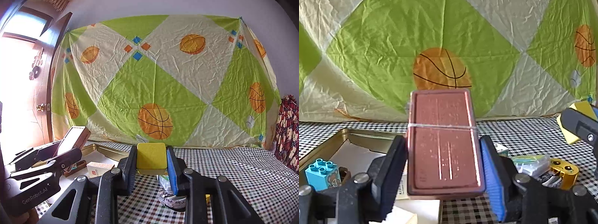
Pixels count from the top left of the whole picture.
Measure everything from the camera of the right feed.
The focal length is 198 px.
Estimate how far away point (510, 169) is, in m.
0.085
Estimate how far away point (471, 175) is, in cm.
10.0
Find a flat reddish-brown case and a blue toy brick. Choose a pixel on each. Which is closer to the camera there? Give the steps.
Flat reddish-brown case: at (443, 141), depth ~ 11.3 cm
Blue toy brick: at (322, 173), depth ~ 18.0 cm
Comparison: 11.3 < 18.0
Closer to the camera: flat reddish-brown case
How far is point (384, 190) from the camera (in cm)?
7.3
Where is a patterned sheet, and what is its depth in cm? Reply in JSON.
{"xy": [416, 15], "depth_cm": 46.5}
